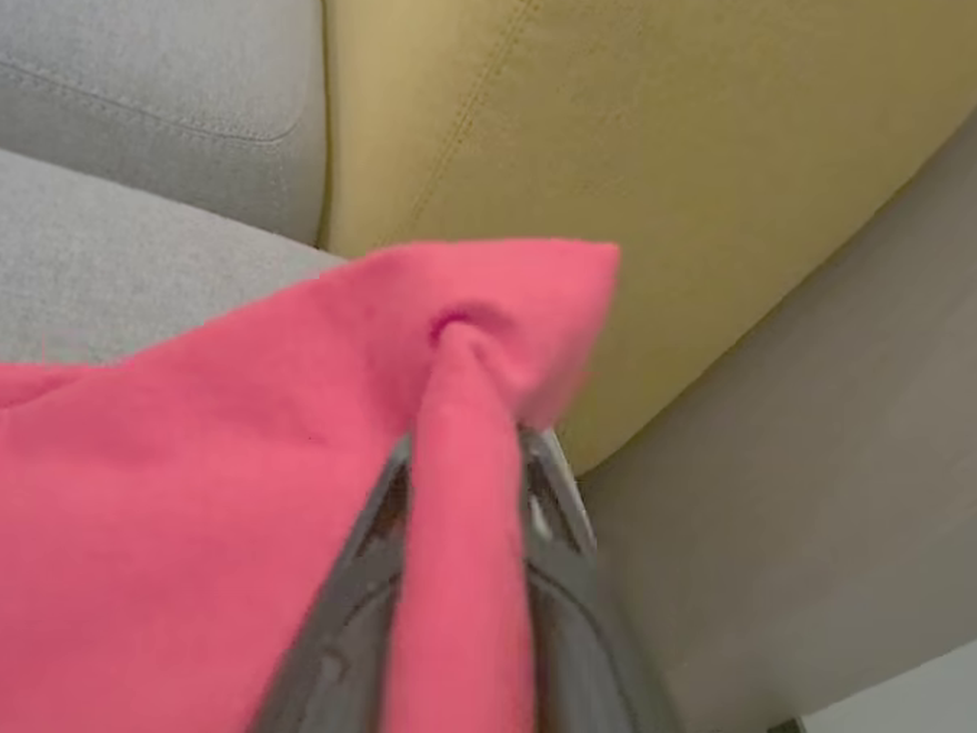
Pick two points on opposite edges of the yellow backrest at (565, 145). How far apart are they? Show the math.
Actual span ≈ 38.5 cm
Edge pixels: (328, 145), (941, 145)
Apparent span = 941 - 328 = 613 px
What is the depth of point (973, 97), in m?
0.401
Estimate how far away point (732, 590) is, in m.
0.526
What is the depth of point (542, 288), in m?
0.106
